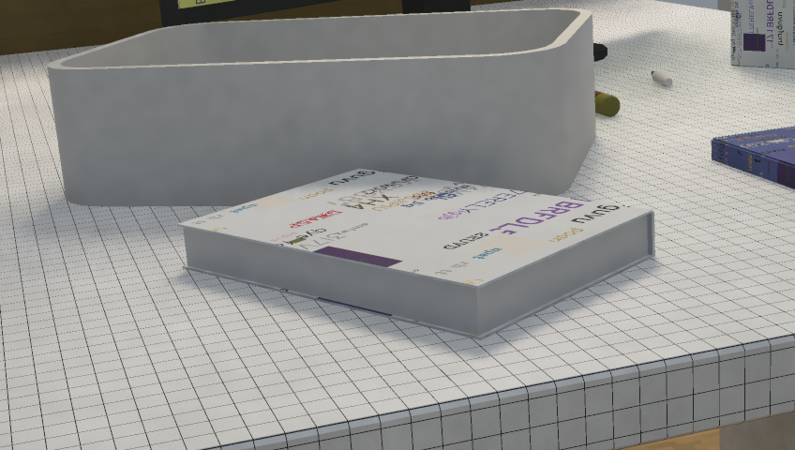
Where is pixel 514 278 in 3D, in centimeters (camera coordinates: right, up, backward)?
(4.3, -2.0, -48.4)

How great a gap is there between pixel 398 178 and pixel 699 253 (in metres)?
0.155

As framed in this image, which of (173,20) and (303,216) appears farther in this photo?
(173,20)

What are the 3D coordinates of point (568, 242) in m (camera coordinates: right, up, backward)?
(0.067, -0.007, -0.509)

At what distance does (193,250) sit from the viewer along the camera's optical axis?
578mm

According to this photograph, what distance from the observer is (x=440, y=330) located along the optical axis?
0.483m

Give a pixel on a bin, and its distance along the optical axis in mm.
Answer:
(326, 105), 659 mm

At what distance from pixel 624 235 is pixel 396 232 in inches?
3.71

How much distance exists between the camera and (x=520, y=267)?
0.482 meters

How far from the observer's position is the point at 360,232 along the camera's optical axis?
54.3 cm

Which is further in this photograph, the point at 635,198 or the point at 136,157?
the point at 136,157

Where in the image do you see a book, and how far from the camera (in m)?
(422, 247), 0.516 m

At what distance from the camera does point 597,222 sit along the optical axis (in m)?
0.533

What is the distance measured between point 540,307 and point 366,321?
6.7cm

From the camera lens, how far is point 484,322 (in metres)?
0.474

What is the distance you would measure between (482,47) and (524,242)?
33.0 centimetres

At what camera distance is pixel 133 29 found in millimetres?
1434

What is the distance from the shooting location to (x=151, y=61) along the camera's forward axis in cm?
83.3

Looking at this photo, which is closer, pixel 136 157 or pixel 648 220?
pixel 648 220
